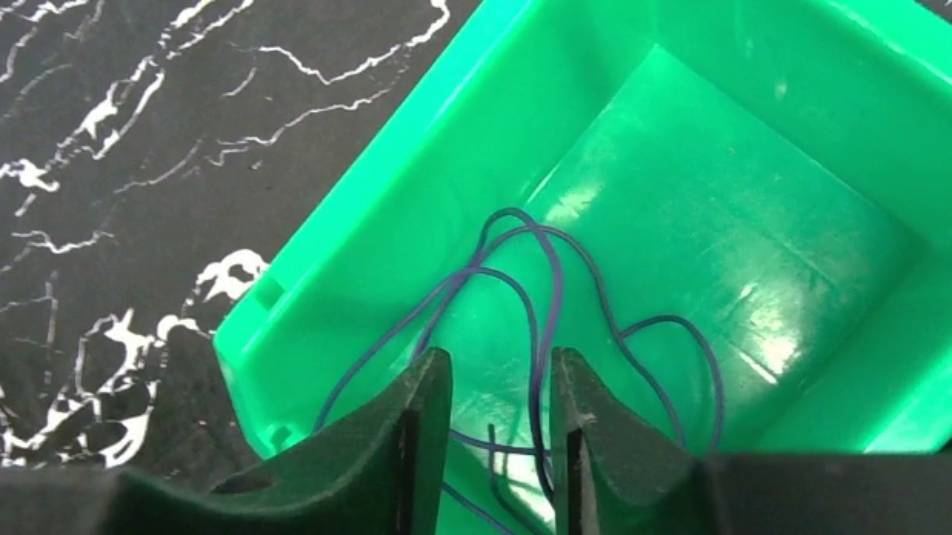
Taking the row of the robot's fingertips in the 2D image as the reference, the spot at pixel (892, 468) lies below it.
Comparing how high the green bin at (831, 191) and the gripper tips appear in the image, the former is higher.
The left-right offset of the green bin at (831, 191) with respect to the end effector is 9.4 cm right.
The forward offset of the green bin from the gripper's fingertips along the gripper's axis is 5.8 cm.
